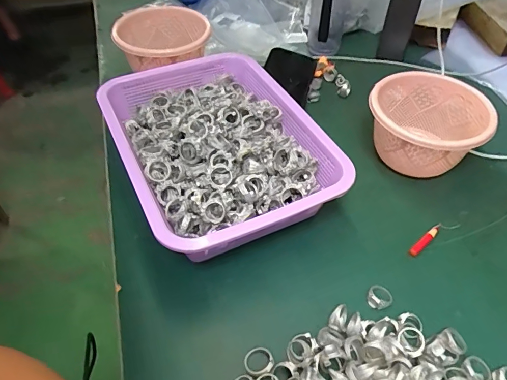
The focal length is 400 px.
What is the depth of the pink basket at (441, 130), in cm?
52.6
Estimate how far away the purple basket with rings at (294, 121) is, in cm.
49.7
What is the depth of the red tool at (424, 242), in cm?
45.9
